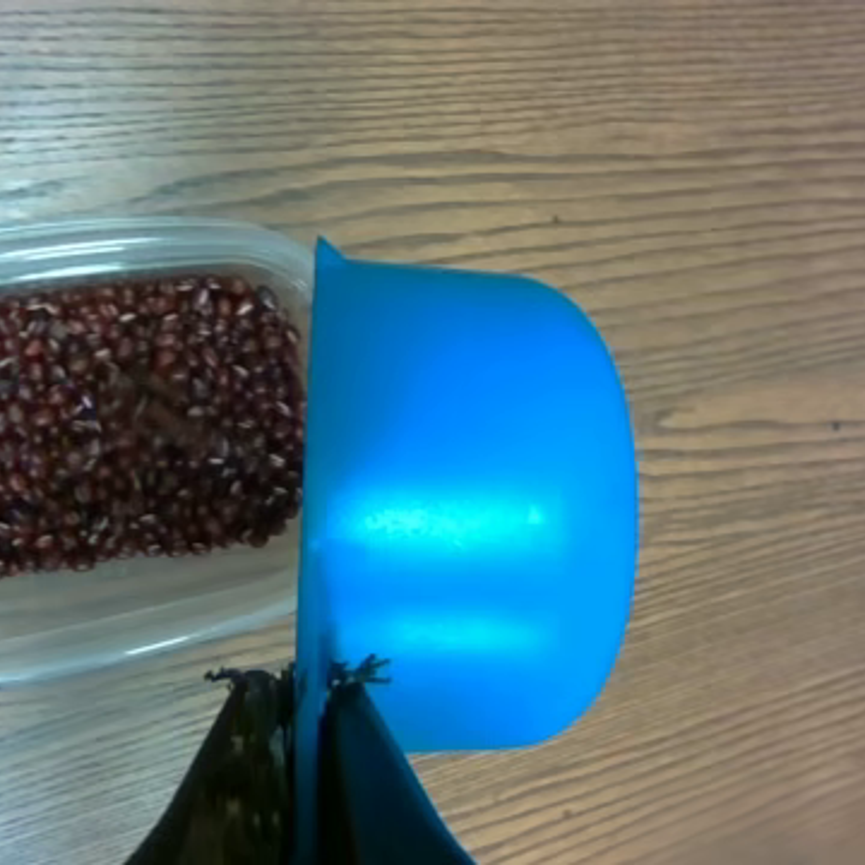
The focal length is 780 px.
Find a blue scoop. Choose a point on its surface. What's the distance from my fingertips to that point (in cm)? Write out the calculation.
Where the fingertips would meet: at (318, 715), depth ≈ 9.5 cm
Blue scoop: at (467, 544), depth ≈ 10.2 cm
Ahead = object depth - fingertip depth = 10.2 - 9.5 = 0.7 cm
Right of the fingertips ≈ 1.9 cm
Down from the fingertips ≈ -2.0 cm
Straight-line distance = √(ahead² + right² + down²) = √(0.7² + 1.9² + (-2.0)²) = 2.8 cm
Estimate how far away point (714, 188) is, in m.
0.341
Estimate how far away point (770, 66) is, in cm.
34.0
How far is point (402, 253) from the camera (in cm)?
30.0
